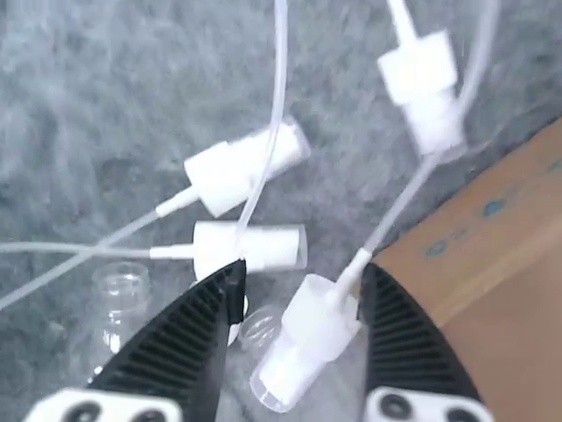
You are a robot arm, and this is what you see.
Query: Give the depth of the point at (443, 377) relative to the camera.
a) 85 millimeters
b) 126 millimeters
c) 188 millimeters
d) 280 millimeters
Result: a
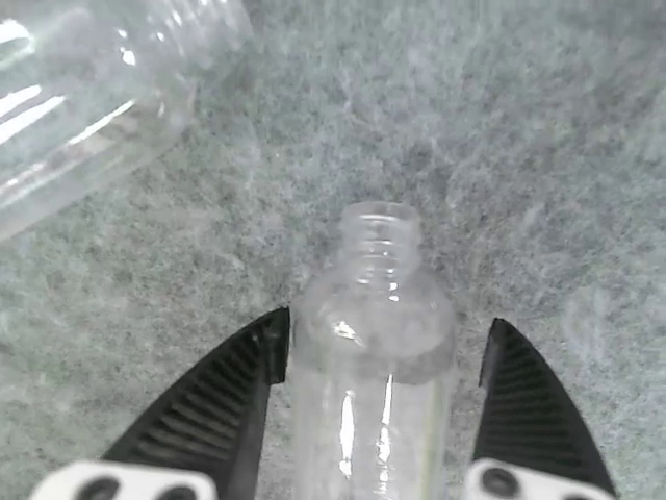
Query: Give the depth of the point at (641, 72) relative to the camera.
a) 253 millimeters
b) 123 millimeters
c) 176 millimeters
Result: b
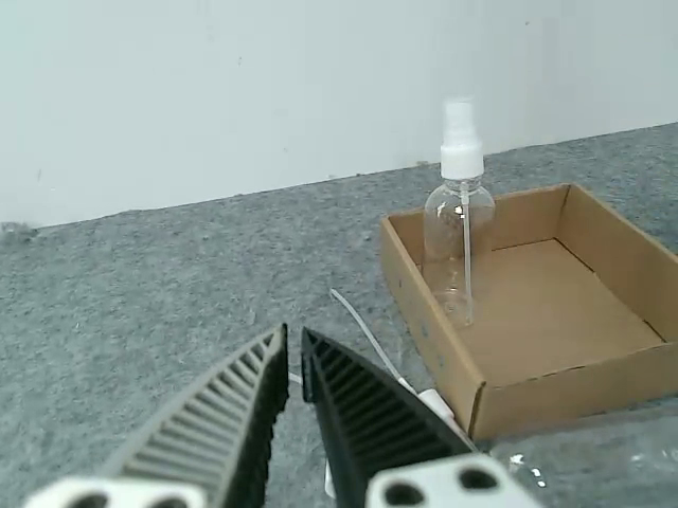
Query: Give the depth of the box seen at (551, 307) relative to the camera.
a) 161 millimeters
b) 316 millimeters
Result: b
